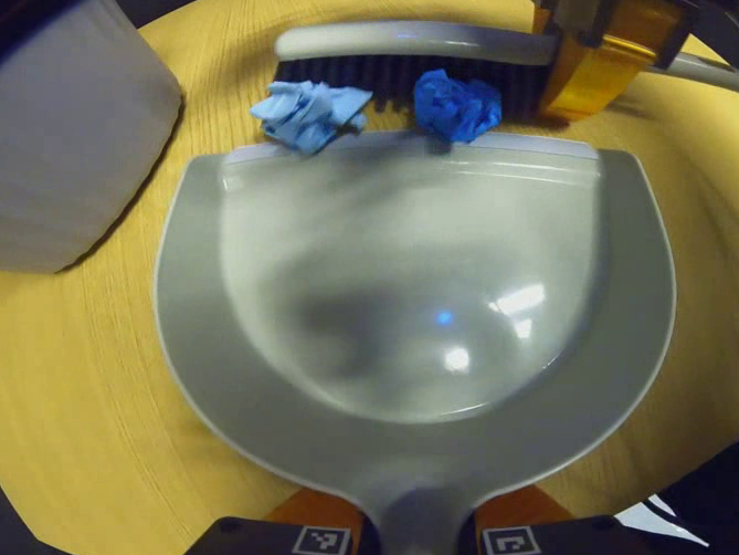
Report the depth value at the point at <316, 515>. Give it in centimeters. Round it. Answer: 8
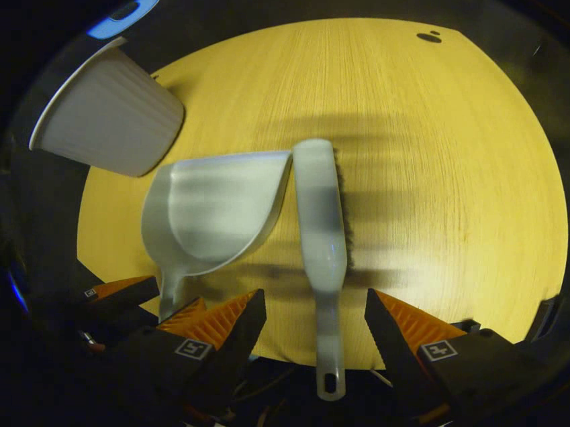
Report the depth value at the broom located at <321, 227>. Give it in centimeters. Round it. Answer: 17
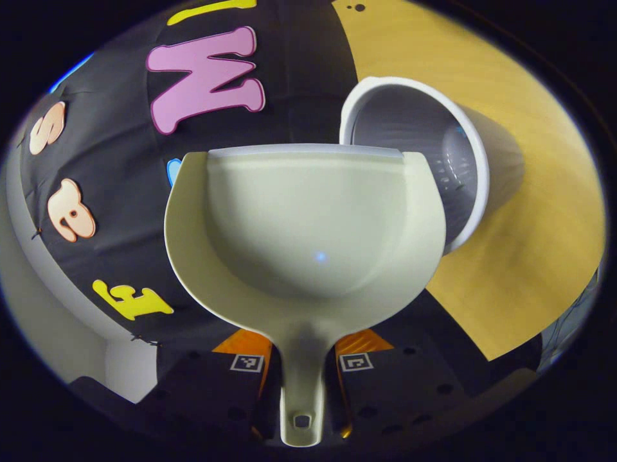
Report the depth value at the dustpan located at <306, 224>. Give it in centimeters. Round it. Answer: 15
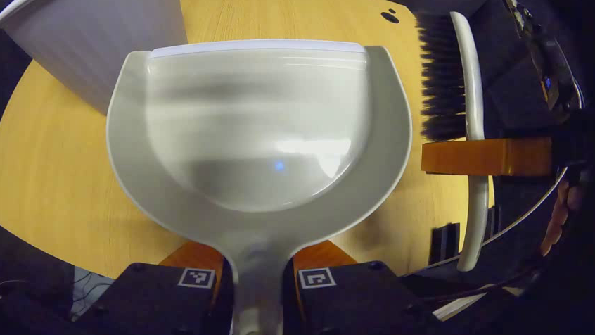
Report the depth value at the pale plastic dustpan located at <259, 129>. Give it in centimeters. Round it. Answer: 15
